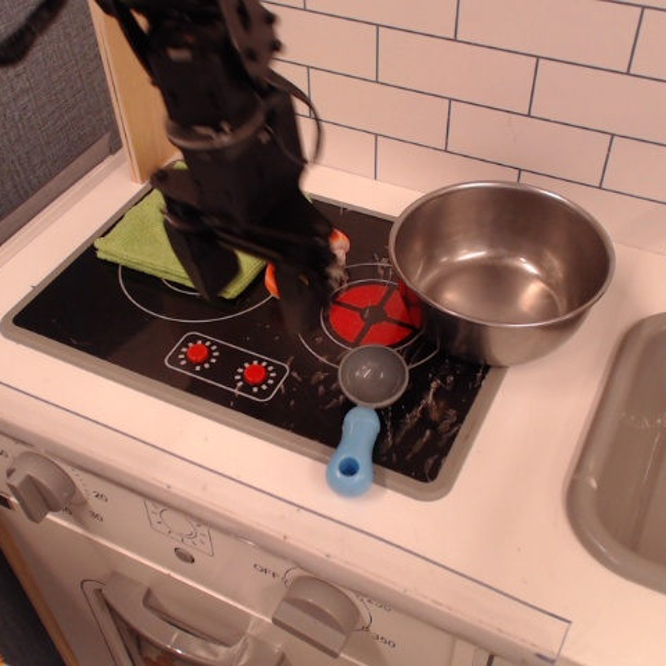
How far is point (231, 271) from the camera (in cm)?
42.9
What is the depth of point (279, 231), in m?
0.352
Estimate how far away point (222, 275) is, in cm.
42.5
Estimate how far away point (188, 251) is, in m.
0.396
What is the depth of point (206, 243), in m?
0.405
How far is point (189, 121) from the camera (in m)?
0.329
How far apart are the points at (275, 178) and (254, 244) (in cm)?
3.2
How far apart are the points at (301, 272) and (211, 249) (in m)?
0.072
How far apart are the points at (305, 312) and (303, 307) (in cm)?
0.5
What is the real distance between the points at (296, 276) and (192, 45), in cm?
10.2
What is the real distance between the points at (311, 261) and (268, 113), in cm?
6.4
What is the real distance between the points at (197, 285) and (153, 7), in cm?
15.7
